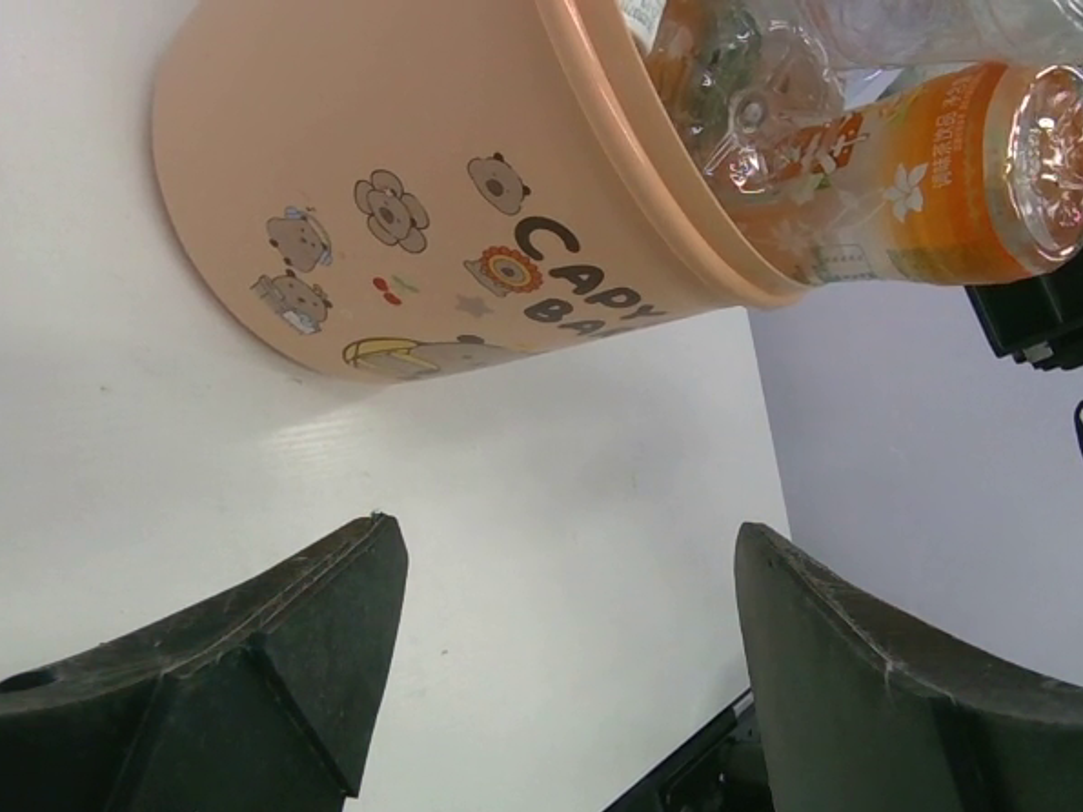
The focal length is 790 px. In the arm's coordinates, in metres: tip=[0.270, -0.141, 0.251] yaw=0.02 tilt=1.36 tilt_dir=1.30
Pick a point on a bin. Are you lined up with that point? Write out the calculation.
Bin: at (443, 210)
Where the gripper would land if it went straight down: (47, 615)
Offset right in the image ~ 0.036 m
Offset up in the image ~ 0.128 m
Image right, in the arm's axes = (cos(yaw), sin(yaw)) = (cos(0.02), sin(0.02)) = (1.000, 0.020)
Image up, in the arm's axes = (-sin(yaw), cos(yaw)) = (-0.020, 1.000)
Move = offset right * image right + offset up * image up = 0.036 * (1.000, 0.020) + 0.128 * (-0.020, 1.000) = (0.033, 0.129) m
Target = tip + move = (0.270, -0.141) + (0.033, 0.129) = (0.303, -0.012) m
Distance to move = sqrt(0.033**2 + 0.129**2) = 0.133 m
Lined up (within 0.02 m)? 0.133 >= 0.02, so no
